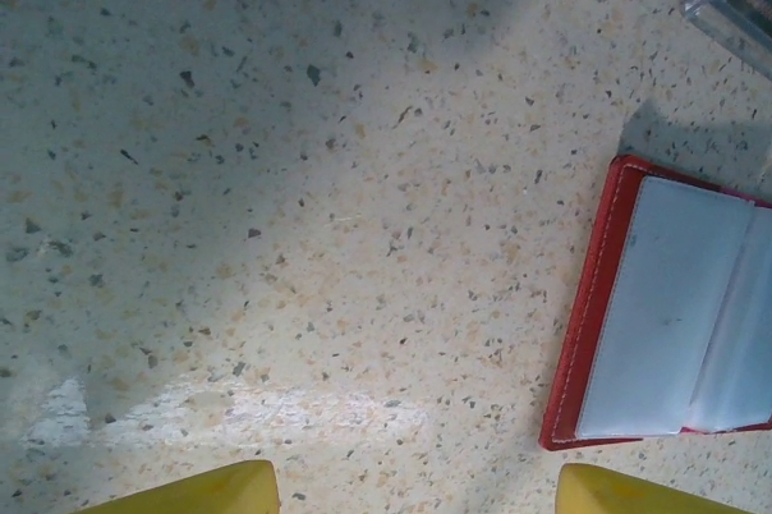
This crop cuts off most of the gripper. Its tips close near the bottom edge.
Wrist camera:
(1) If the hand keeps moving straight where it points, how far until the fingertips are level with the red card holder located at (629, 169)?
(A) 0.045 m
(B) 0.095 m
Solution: (B) 0.095 m
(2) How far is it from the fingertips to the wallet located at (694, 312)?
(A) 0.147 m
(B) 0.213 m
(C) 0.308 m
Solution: (A) 0.147 m
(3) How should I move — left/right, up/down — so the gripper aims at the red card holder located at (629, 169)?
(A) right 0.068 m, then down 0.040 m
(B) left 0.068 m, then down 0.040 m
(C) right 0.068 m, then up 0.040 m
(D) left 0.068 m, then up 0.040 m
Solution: (C) right 0.068 m, then up 0.040 m
